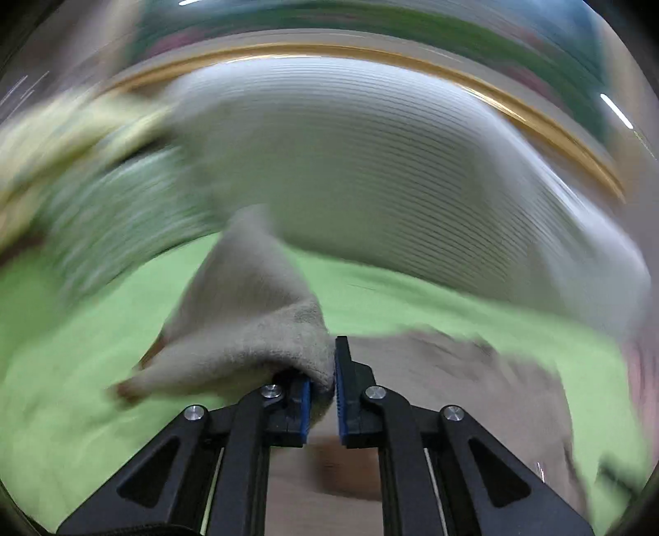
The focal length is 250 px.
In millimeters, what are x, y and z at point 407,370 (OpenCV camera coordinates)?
(108, 130, 322)

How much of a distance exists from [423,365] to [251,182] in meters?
0.436

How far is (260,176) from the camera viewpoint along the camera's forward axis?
447mm

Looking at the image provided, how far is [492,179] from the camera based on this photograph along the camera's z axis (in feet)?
0.969

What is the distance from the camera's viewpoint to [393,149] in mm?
339

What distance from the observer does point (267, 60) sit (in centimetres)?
35.1

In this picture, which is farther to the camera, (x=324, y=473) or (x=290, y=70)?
(x=290, y=70)

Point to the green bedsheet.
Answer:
(62,392)

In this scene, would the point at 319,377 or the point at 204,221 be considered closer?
the point at 319,377

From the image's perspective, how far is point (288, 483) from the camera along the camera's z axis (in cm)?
18.4

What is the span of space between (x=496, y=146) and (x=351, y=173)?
23.7 cm

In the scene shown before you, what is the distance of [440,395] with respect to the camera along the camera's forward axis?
0.289 metres

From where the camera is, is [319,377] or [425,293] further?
[425,293]

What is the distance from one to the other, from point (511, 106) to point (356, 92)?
1.802 ft

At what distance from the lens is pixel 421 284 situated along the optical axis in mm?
425

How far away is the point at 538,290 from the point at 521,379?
15.8 cm

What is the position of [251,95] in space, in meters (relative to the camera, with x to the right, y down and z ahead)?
(-0.140, -0.326, 0.360)

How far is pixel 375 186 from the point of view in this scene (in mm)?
383
